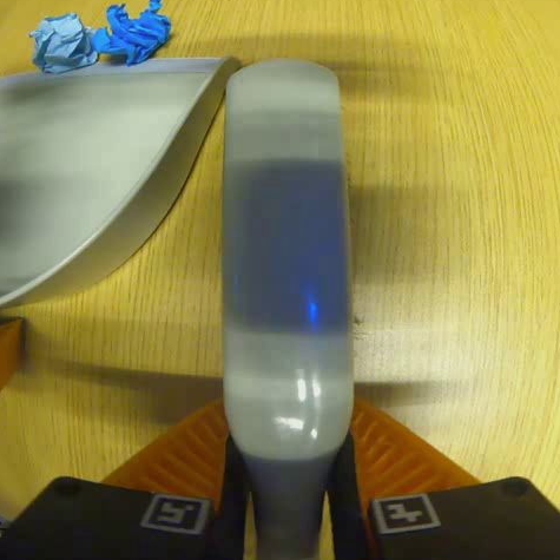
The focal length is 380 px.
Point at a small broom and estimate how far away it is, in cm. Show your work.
Position in the image: (284, 246)
Edges: (224, 366), (352, 363)
Size in pixels = √((352 − 224)² + (366 − 363)²) = 128 px
Physical size ≈ 3.3 cm
Depth = focal length × physical size / size in pixels = 380 × 3.3 / 128 = 9.8 cm
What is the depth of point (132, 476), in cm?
8.0
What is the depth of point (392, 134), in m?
0.161
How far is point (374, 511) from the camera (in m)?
0.063
